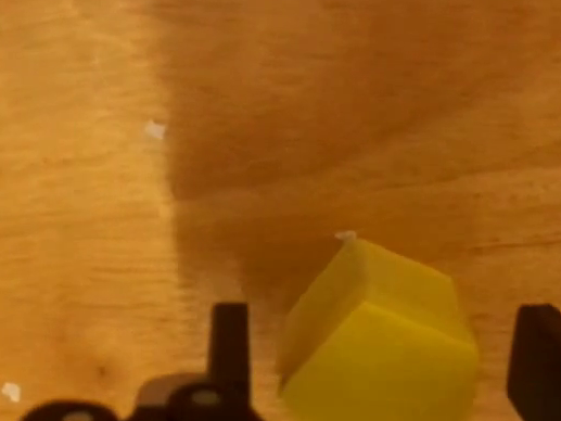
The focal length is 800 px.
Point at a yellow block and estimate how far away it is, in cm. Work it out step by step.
Location: (390, 384)
Edge pixels: (279, 341), (477, 388)
Size in pixels = sqrt((477 - 279)**2 + (388 - 341)**2) = 204 px
Actual size ~ 4.1 cm
Depth = focal length * actual size / size in pixels = 800 * 4.1 / 204 = 16.1 cm
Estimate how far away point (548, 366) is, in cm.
15.0
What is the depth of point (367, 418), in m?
0.150
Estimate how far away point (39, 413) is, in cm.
11.6
